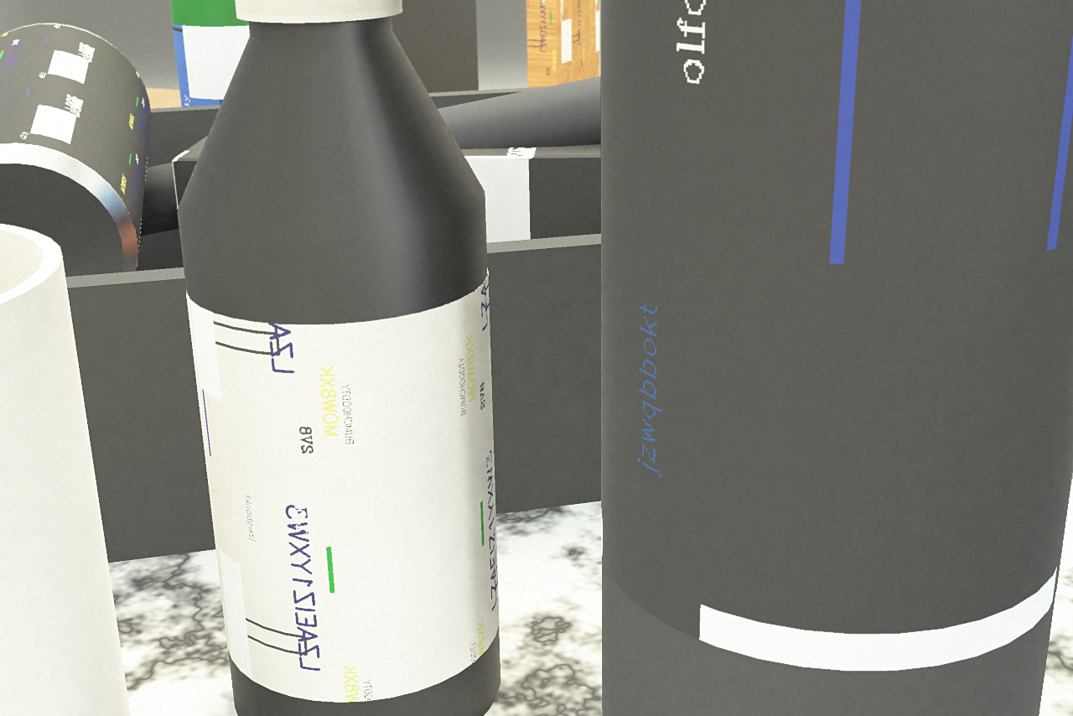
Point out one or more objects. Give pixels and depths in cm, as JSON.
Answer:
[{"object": "bottle", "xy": [344, 376], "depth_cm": 23.5}]

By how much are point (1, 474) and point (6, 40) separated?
29.9 centimetres

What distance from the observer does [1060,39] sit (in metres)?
0.191

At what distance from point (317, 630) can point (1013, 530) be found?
12.9cm

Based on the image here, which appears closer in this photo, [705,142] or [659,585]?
[705,142]

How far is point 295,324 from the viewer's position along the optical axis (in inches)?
9.14

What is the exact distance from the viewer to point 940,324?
7.93 inches

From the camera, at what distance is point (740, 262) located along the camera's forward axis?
0.205 meters

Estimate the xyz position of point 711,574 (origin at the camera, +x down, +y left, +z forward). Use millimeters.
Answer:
(37, -30, 226)

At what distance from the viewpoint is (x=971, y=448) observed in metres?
0.210

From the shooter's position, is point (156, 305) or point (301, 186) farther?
point (156, 305)

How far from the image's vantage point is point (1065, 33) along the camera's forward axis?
7.54 inches

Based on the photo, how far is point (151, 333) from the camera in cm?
32.6

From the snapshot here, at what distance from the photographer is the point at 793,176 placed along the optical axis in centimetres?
19.7

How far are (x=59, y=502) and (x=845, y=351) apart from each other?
135 mm

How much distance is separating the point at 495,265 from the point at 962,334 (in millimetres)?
159

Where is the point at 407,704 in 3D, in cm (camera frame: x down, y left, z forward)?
(6.9, 2.6, 26.2)

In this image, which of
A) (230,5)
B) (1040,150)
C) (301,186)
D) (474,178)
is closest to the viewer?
(1040,150)
